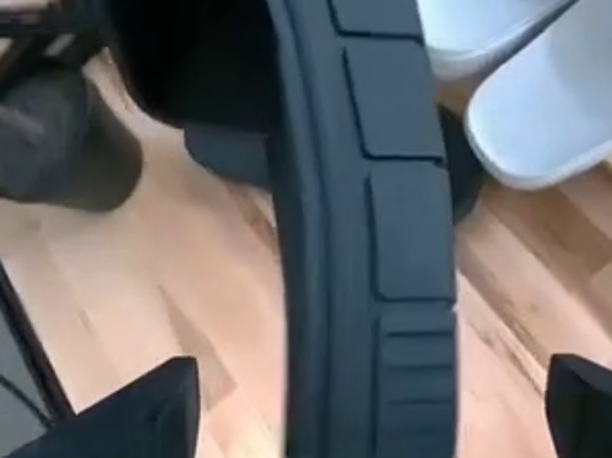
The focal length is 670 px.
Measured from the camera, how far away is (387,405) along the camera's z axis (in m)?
0.097

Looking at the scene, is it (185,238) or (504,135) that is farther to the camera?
(185,238)

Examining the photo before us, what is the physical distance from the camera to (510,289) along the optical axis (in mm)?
446

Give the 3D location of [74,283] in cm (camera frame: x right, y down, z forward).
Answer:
(-20.3, 4.8, 58.7)

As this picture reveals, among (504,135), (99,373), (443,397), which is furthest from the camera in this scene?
(99,373)

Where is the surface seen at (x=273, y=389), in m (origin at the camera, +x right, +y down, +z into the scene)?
(-0.024, 0.119, 0.487)

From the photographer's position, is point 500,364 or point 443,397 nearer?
point 443,397

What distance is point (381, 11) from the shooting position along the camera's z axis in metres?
0.111

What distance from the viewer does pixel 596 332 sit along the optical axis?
0.418 meters

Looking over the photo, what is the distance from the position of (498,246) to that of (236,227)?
20.7 centimetres

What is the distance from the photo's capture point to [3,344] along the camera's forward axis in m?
0.599

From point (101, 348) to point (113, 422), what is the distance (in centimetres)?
50.6

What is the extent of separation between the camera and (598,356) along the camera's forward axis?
413 millimetres

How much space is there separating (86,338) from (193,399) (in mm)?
498

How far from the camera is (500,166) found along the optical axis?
0.400 meters

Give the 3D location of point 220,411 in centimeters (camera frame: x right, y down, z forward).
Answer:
(-6.5, 13.9, 49.9)

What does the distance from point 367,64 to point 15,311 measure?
57.3cm

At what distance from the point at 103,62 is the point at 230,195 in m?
0.211

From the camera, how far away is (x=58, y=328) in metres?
0.579

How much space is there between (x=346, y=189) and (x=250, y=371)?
415 mm

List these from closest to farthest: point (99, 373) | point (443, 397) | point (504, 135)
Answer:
point (443, 397), point (504, 135), point (99, 373)

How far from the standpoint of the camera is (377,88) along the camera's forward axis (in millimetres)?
108

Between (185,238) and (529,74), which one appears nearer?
(529,74)
